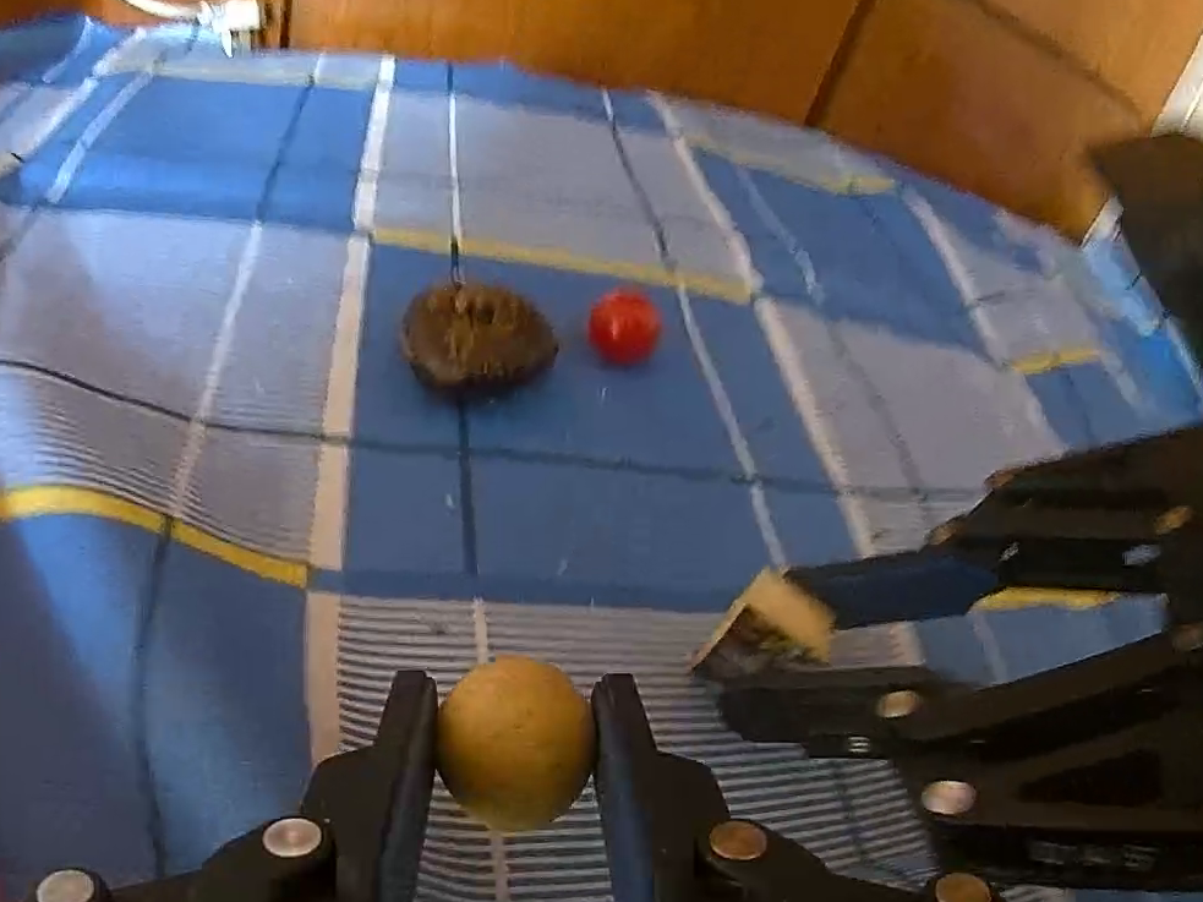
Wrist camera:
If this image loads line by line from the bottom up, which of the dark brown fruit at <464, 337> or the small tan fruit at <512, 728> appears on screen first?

The small tan fruit

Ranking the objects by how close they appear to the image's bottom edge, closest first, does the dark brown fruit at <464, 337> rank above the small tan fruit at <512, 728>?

No

